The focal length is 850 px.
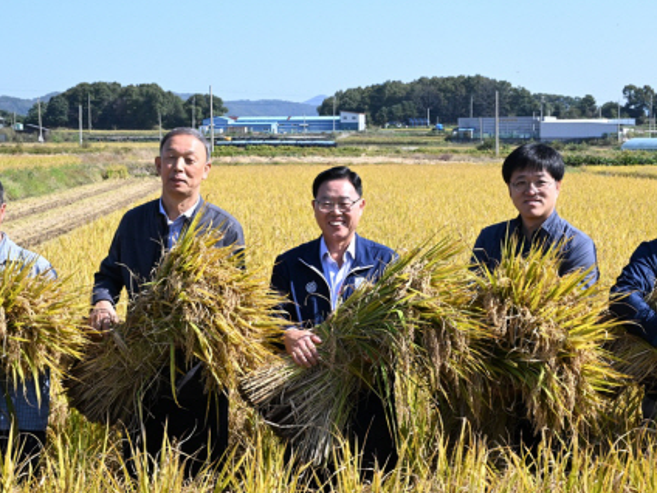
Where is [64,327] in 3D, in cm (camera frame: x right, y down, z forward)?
(-87, 27, 283)

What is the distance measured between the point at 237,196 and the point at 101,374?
50.8ft

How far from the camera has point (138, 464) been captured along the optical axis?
279 centimetres

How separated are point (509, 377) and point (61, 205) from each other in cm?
1882

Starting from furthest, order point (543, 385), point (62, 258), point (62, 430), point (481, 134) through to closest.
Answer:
point (481, 134) > point (62, 258) > point (62, 430) > point (543, 385)

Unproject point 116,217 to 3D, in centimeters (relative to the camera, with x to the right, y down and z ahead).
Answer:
(-365, -49, 1480)

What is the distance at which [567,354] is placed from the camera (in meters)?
2.74

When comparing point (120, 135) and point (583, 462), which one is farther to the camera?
point (120, 135)

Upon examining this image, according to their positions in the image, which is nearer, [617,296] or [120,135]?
[617,296]

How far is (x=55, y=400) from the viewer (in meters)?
3.84

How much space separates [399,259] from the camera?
9.26 feet

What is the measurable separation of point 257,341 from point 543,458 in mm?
1073

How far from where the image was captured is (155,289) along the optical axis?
2734 millimetres

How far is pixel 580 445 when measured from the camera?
309 centimetres

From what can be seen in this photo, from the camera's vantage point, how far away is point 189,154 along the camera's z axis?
10.3 ft

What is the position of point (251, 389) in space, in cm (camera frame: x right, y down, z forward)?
(-26, 48, 287)

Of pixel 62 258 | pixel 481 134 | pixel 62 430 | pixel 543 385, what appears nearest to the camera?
pixel 543 385

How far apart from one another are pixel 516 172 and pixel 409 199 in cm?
1347

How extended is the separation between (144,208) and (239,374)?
84 centimetres

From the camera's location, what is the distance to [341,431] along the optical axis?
290 cm

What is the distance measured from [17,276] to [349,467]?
4.05 feet

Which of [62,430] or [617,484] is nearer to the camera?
[617,484]

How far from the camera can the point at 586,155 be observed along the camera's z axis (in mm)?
42676
